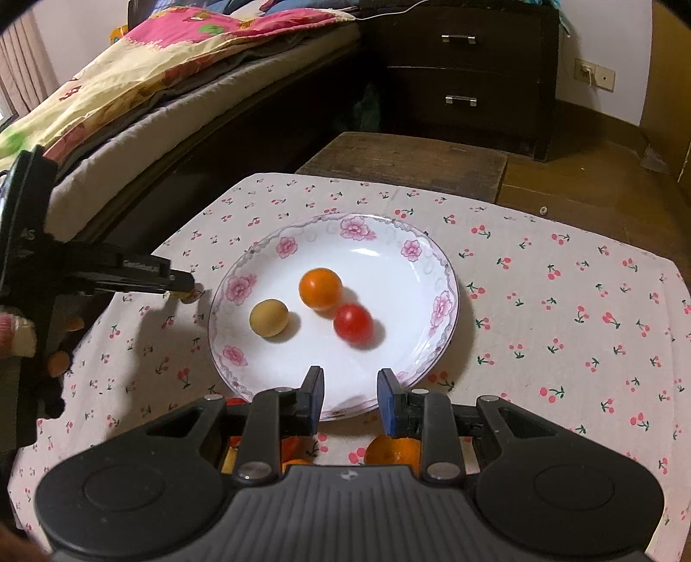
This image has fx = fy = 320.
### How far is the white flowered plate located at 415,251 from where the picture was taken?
0.253 metres.

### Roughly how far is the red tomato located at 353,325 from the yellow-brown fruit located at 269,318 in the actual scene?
0.064 metres.

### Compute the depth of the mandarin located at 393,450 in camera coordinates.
0.159 metres.

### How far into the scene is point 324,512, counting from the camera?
0.046 metres.

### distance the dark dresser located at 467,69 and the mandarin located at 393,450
0.940 metres.

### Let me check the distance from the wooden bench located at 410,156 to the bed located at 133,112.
0.400 metres.

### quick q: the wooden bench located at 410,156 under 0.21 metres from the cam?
No.

